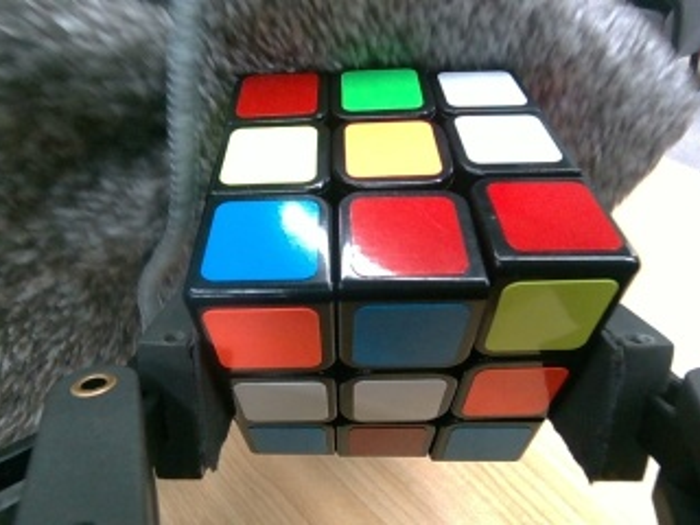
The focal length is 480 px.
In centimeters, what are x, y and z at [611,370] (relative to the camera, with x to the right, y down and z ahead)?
(3.9, 1.6, 7.2)

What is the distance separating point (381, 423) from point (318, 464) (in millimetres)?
110

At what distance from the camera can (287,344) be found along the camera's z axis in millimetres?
71

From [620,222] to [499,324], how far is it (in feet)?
1.130

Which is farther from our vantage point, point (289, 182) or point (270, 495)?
point (270, 495)

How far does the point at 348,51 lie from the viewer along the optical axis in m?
0.099

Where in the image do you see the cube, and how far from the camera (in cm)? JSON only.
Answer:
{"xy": [405, 263], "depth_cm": 6.5}

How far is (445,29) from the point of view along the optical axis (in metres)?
0.099

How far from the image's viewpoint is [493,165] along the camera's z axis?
0.076 meters

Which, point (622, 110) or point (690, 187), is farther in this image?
point (690, 187)

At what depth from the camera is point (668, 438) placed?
0.219 feet

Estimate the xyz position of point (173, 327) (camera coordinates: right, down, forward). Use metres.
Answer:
(-0.028, 0.010, 0.074)

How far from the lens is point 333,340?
70mm

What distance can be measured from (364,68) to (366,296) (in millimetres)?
61

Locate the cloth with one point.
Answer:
(20,219)

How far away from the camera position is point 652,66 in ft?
0.391

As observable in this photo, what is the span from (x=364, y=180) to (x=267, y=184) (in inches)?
0.60

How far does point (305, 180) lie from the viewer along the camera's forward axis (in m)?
0.075

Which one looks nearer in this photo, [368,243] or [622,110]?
[368,243]
